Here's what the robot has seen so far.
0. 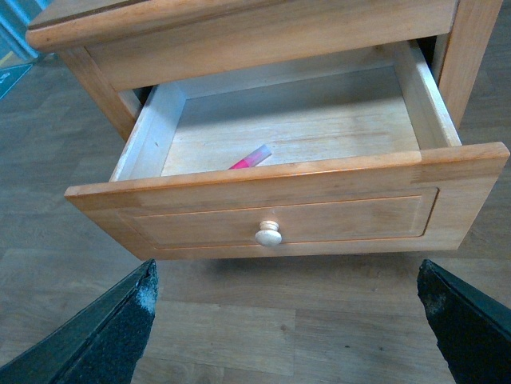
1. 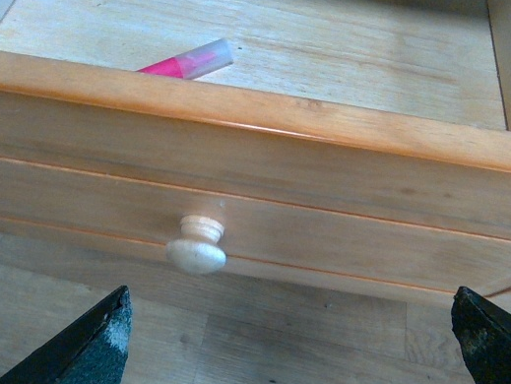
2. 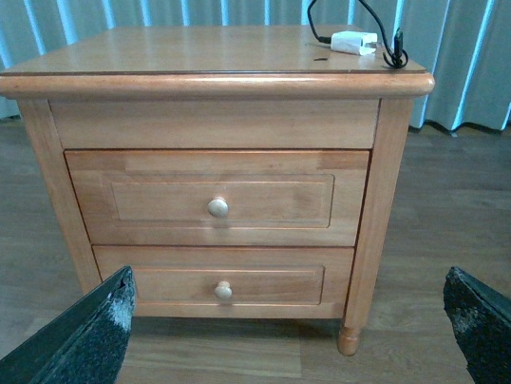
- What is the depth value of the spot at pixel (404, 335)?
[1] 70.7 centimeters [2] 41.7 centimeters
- 1
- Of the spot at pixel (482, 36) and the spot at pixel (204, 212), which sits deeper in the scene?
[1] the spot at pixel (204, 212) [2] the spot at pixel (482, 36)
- 2
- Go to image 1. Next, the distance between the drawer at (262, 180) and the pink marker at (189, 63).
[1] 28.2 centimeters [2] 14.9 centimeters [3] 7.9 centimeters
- 2
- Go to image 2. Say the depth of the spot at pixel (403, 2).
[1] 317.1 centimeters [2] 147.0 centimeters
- 2
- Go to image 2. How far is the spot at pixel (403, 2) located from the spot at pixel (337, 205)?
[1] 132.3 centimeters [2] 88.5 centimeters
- 1
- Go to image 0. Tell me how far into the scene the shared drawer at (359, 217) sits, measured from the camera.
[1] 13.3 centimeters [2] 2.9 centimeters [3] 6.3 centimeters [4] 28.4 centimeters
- 4
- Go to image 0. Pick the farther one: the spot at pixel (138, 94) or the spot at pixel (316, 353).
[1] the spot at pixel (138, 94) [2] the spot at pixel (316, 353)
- 2
